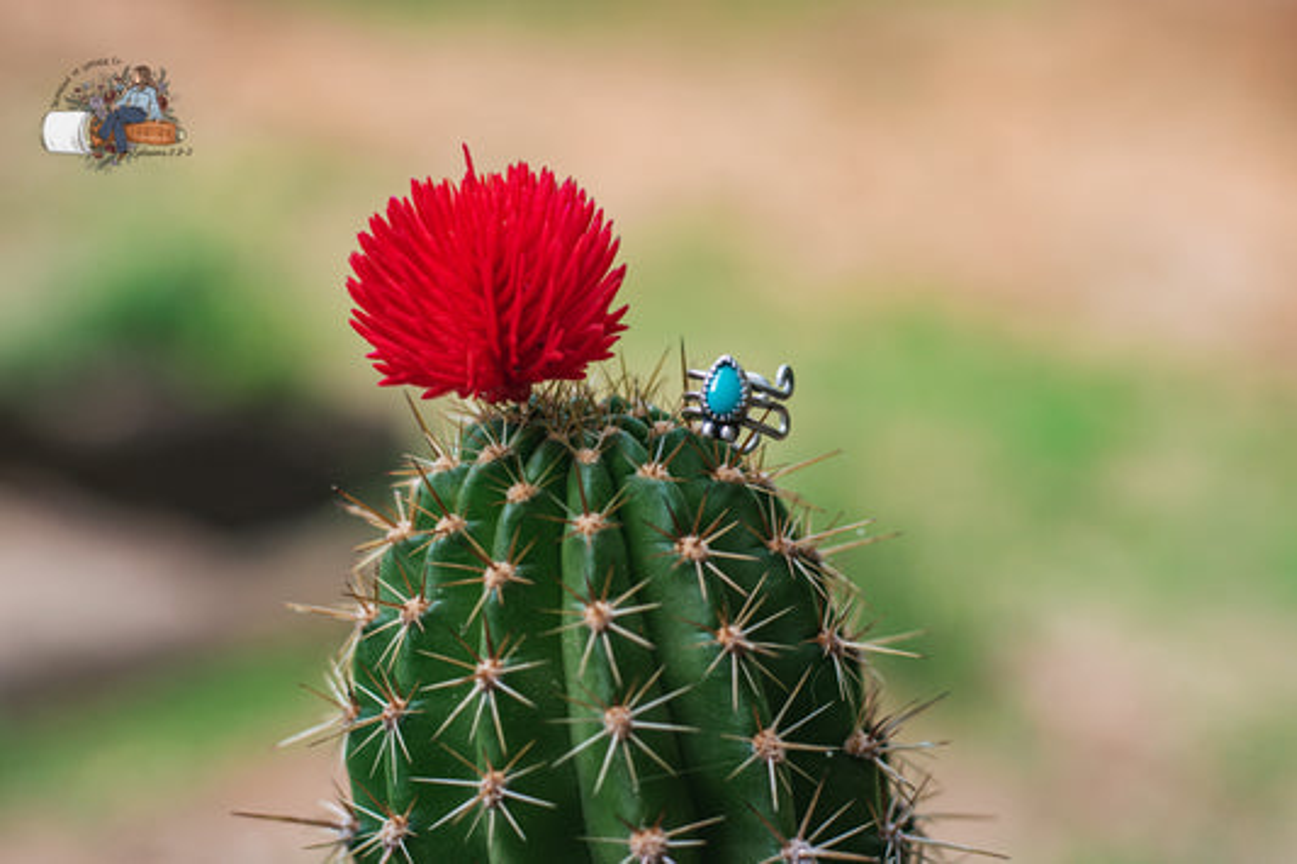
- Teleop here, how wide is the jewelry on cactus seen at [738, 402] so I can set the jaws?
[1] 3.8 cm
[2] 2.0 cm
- [2] 2.0 cm
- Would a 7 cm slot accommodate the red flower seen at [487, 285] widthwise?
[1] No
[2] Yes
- [2] Yes
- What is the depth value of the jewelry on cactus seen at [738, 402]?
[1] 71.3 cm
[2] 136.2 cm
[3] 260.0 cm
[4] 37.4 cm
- [4] 37.4 cm
